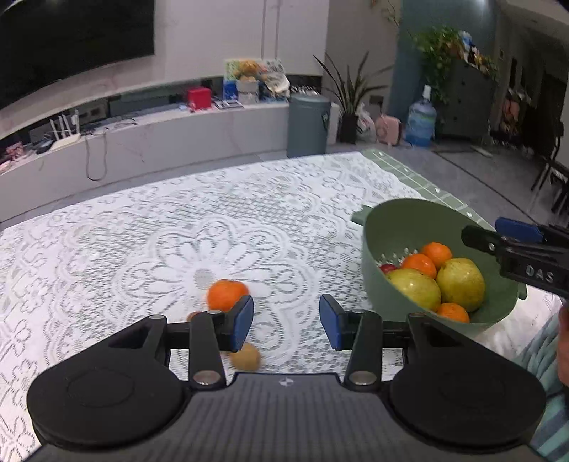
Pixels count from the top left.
Between the tangerine @ (225, 294) and the small brownish fruit @ (246, 356), the one that comes first in depth is the small brownish fruit.
Between the surface at (213, 39) and the surface at (72, 322), the one that comes first in depth is the surface at (72, 322).
Between the surface at (125, 69) and the surface at (371, 181), the one that comes first in depth is the surface at (371, 181).
Between the surface at (459, 144) and the surface at (279, 294), the one that comes first in depth is the surface at (279, 294).
Between the green colander @ (386, 227) and the surface at (454, 272), the one that comes first in depth is the surface at (454, 272).
The green colander @ (386, 227) lies at a distance from the surface at (454, 272) of about 104 millimetres.
A string stretched from the tangerine @ (225, 294) to the surface at (279, 294) would measure 72 millimetres.
